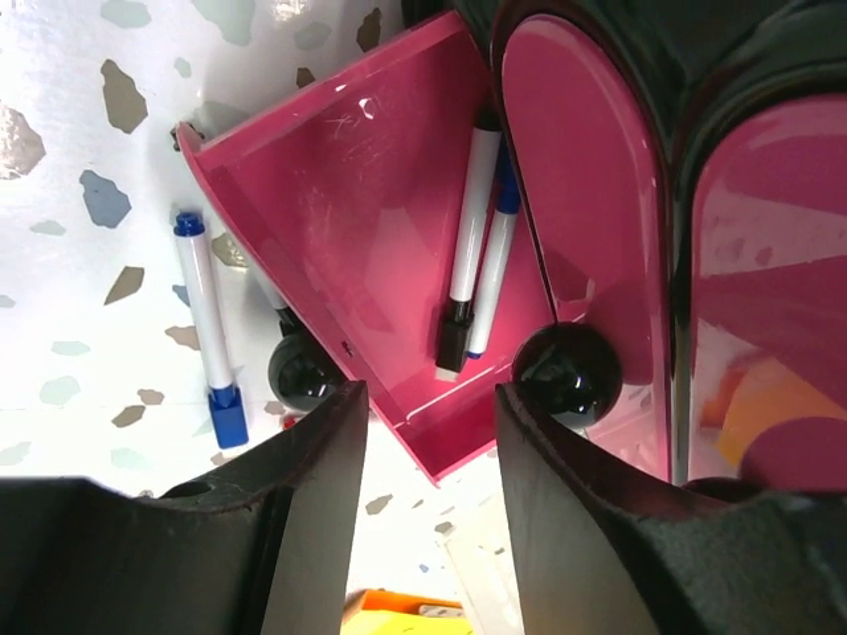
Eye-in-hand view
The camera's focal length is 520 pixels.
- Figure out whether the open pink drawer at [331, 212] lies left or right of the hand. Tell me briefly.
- Left, as far as I can tell.
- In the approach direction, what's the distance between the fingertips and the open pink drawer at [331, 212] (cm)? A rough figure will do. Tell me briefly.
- 6 cm in the pointing direction.
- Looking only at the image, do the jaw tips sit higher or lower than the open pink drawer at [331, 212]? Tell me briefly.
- The jaw tips are lower in the image.
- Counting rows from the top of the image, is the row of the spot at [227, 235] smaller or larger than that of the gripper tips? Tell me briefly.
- The row number is smaller for the spot at [227, 235].
